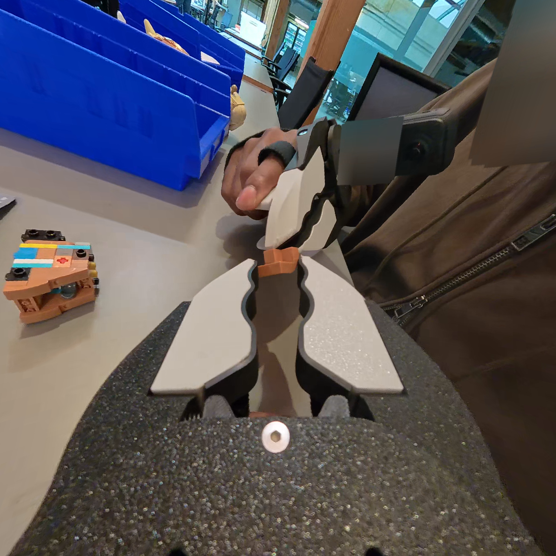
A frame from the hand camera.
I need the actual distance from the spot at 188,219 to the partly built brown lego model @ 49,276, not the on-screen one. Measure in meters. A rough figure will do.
0.15
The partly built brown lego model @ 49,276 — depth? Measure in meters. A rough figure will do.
0.13
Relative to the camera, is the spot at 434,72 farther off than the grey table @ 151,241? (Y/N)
Y
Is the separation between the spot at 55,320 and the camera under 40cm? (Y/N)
Y
